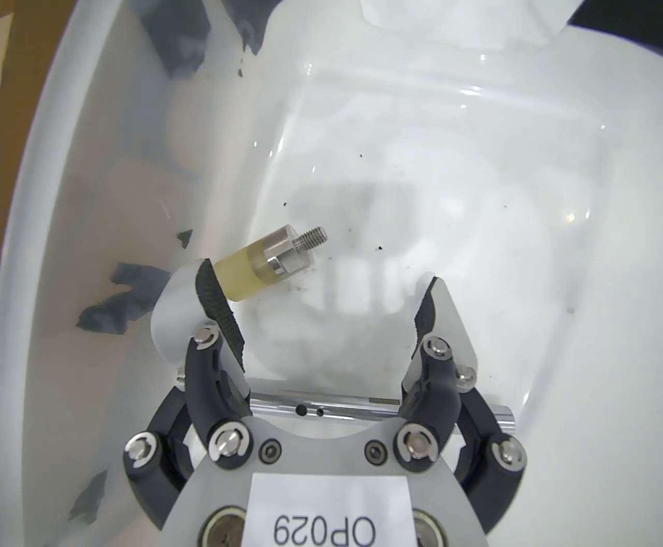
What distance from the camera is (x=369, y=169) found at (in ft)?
0.438

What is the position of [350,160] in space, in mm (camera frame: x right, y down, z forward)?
(17, -64, 136)

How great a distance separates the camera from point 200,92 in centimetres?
9.8

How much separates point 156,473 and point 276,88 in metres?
0.175

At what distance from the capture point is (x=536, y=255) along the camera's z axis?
11.7cm

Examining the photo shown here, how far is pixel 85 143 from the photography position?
0.069 metres

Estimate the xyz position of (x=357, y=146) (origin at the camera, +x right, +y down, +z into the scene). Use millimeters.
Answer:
(21, -72, 135)

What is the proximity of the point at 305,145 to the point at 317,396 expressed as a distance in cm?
14.0

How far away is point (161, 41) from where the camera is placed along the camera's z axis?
7.7cm

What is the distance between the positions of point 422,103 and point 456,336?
0.121m

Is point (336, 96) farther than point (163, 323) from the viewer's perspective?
Yes

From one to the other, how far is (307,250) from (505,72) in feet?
0.461

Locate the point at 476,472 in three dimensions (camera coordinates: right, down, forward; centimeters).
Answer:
(4.2, 5.2, 6.2)

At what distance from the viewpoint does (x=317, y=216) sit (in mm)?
139

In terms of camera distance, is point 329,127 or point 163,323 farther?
point 329,127

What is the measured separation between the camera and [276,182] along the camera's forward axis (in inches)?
5.63

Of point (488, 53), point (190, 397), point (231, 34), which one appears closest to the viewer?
point (190, 397)

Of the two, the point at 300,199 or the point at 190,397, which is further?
the point at 300,199

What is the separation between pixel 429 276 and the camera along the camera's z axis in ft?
0.417

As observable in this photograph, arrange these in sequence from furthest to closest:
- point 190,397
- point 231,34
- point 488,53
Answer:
point 488,53
point 231,34
point 190,397

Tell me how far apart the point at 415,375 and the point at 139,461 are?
0.086 meters

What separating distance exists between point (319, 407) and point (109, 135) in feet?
0.461

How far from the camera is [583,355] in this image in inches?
4.40
